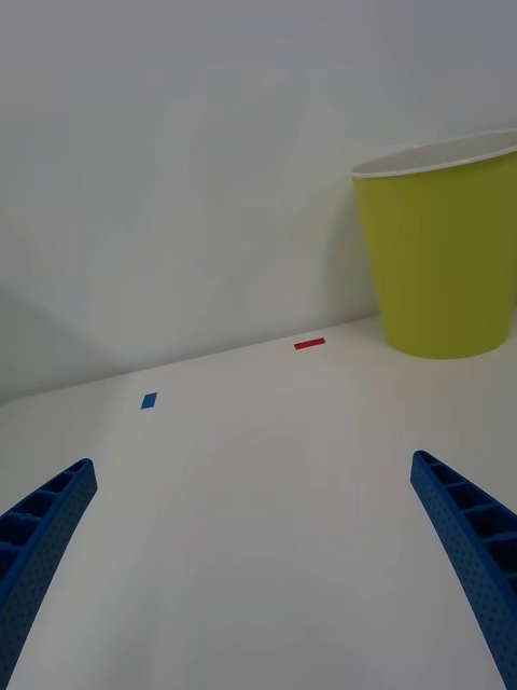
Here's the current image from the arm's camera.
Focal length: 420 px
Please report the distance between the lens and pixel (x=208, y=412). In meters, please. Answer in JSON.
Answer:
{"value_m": 0.538}
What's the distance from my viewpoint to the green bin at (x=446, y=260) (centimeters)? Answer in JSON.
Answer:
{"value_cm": 45.4}
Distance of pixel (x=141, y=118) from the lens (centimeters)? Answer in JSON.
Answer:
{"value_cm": 53.0}
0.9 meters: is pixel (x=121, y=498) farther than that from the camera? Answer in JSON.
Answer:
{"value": false}
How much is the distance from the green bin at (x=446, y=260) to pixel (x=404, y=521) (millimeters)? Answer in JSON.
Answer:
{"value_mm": 275}
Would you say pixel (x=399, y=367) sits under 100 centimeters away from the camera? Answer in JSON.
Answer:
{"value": true}
